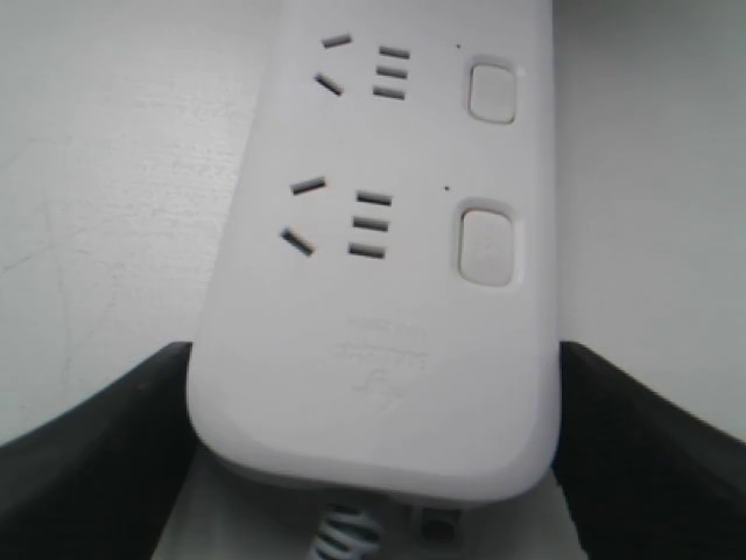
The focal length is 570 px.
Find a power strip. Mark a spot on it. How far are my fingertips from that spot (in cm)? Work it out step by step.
Where the fingertips would meet: at (379, 407), depth ≈ 12.0 cm
Power strip: at (377, 349), depth ≈ 10.8 cm
Forward = object depth − fingertip depth = 10.8 − 12.0 = -1.2 cm
Right of the fingertips ≈ -0.1 cm
Down from the fingertips ≈ -1.4 cm
Straight-line distance = √(forward² + right² + down²) = √((-1.2)² + (-0.1)² + (-1.4)²) = 1.8 cm
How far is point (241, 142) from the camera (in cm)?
16.0
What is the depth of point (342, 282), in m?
0.11
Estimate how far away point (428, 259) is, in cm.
11.8
